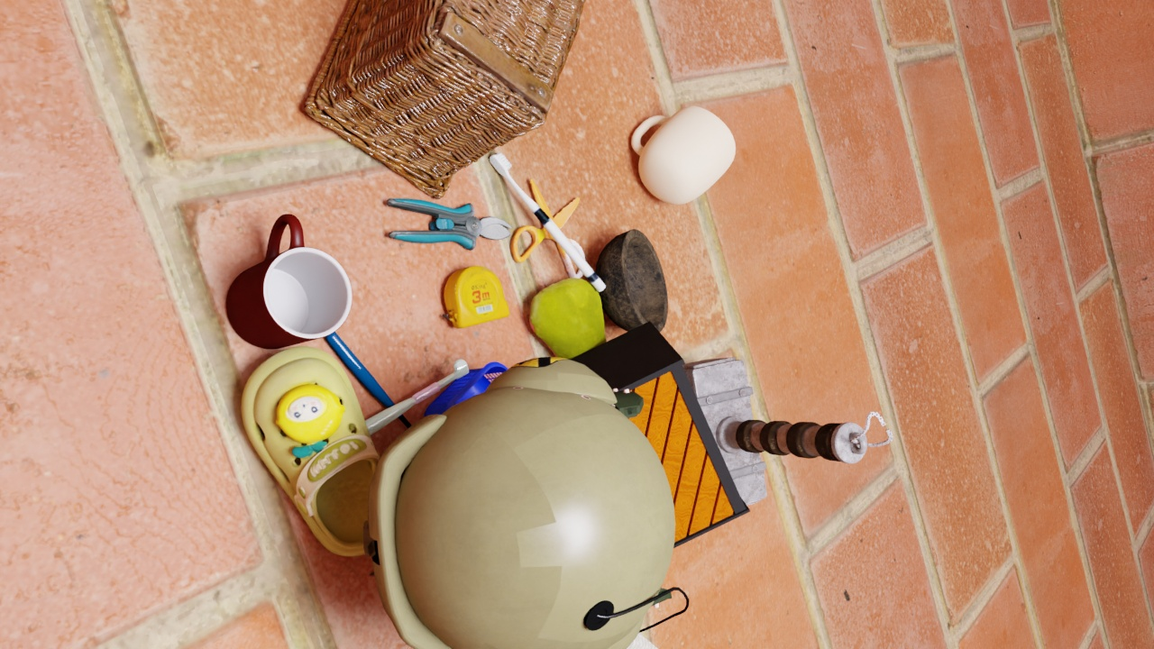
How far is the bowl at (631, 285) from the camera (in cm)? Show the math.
Edges: (622, 233), (640, 326)
Actual size ~ 10.9 cm
Size in pixels = sqrt((640 - 622)**2 + (326 - 233)**2) = 95 px
Focal length ~ 830 px
Distance = focal length * actual size / size in pixels = 830 * 10.9 / 95 = 95.2 cm
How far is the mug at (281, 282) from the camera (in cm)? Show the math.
Edges: (323, 252), (255, 346)
Actual size ~ 9.5 cm
Size in pixels = sqrt((323 - 255)**2 + (346 - 252)**2) = 116 px
Distance = focal length * actual size / size in pixels = 830 * 9.5 / 116 = 68.0 cm
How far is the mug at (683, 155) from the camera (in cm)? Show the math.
Edges: (630, 145), (735, 145)
Actual size ~ 13.1 cm
Size in pixels = 735 - 630 = 105 px
Distance = focal length * actual size / size in pixels = 830 * 13.1 / 105 = 103.6 cm
